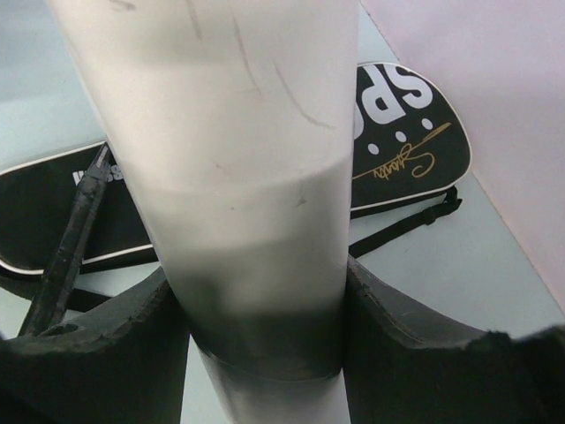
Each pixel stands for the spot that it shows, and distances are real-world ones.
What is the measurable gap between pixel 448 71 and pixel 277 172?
70.0 cm

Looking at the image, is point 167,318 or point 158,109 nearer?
point 158,109

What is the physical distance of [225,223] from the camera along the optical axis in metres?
0.075

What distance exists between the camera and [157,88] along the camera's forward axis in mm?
59

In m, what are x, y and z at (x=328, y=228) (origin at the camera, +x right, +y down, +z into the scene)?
(0.010, 0.004, 0.087)

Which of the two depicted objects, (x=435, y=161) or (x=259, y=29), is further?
(x=435, y=161)

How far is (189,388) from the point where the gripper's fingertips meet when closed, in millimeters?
251

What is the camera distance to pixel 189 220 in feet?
0.249

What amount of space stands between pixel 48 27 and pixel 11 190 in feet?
0.708

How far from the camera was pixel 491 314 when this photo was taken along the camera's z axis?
551 millimetres

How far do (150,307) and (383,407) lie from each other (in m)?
0.057

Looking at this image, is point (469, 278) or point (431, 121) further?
point (431, 121)

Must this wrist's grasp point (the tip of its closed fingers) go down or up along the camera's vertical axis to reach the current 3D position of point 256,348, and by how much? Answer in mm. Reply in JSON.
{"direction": "down", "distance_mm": 18}

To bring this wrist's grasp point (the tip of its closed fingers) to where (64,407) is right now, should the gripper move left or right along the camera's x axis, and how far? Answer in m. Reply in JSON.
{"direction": "left", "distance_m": 0.025}

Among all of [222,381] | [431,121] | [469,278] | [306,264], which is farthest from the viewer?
[431,121]

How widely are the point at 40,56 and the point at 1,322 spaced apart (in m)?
0.282

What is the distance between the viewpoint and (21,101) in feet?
1.218

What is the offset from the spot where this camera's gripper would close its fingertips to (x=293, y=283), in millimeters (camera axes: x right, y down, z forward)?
(10, -2, -61)

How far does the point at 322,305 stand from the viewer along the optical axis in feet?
0.326

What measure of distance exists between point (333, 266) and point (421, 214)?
0.501 meters

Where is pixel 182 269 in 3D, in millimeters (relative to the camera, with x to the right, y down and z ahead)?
(-24, 14, 89)

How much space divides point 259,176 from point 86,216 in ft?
1.017

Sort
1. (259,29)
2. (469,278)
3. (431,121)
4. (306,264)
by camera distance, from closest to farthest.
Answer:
1. (259,29)
2. (306,264)
3. (469,278)
4. (431,121)

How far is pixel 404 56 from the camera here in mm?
716

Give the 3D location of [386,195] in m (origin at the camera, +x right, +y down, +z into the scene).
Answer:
(0.141, -0.022, 0.525)

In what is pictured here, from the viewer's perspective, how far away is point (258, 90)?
0.061 meters

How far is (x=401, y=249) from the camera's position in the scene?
52.1 cm
